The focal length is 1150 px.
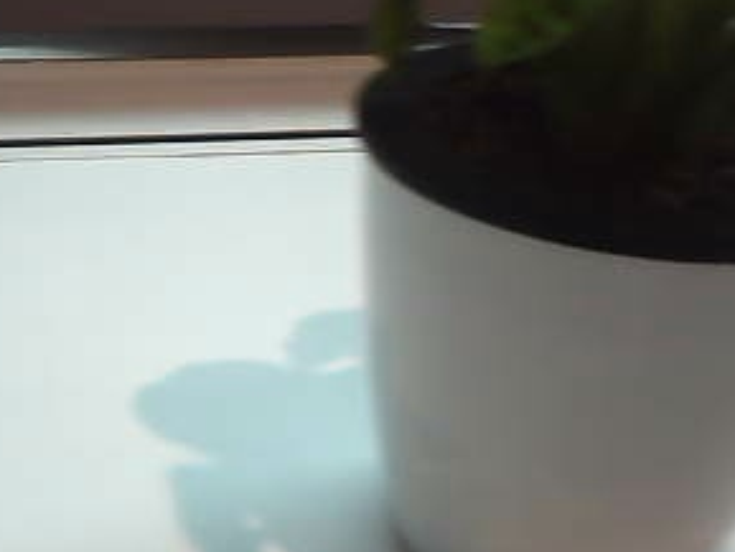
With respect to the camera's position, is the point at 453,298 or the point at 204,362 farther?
the point at 204,362

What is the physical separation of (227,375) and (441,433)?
5.51 inches

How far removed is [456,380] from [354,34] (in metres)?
0.495

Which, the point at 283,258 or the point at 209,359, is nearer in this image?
the point at 209,359

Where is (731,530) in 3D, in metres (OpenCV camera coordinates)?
(0.092, 0.066, 0.306)

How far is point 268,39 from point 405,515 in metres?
0.463

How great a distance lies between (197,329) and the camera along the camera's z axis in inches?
17.02

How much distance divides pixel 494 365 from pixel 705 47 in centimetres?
8.2

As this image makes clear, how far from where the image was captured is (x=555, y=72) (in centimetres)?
27.6

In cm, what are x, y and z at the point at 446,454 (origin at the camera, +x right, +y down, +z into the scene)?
(1.9, 4.4, 28.5)

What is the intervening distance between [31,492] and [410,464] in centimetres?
12.0

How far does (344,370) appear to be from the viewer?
41.6 cm

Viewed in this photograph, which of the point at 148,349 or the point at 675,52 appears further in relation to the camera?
the point at 148,349

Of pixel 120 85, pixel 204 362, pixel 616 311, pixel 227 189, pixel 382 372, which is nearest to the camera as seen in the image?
pixel 616 311

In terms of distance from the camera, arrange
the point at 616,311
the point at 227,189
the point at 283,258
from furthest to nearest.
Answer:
the point at 227,189
the point at 283,258
the point at 616,311

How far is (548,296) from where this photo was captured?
0.798 ft

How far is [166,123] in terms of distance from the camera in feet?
2.020

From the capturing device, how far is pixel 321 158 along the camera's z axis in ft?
1.932

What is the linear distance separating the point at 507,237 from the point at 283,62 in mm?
503

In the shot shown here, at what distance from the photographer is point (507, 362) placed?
0.258 meters

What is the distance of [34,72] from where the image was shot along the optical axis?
2.201ft

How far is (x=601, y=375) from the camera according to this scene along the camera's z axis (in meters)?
0.252

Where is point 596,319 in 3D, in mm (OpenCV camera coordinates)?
(46, 9, 243)
